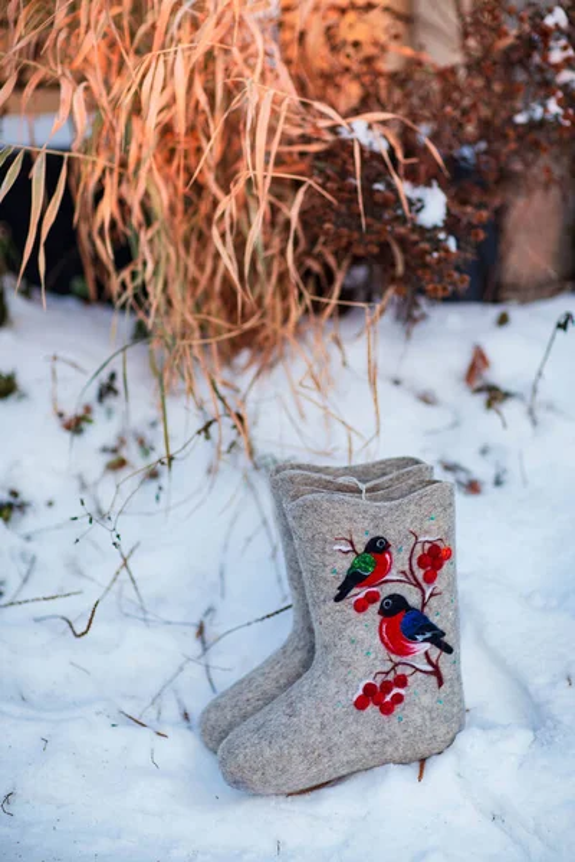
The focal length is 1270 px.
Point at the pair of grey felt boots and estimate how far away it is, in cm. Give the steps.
Location: (352, 634)
Edges: (298, 792), (407, 459)
Size in pixels = sqrt((407 - 298)^2 + (792 - 459)^2) = 350 px
Actual size: about 32.0 cm
Depth = focal length * actual size / size in pixels = 1270 * 32.0 / 350 = 116.1 cm
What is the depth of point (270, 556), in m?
1.414
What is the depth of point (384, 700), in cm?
115.7
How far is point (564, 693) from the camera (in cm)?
118.4
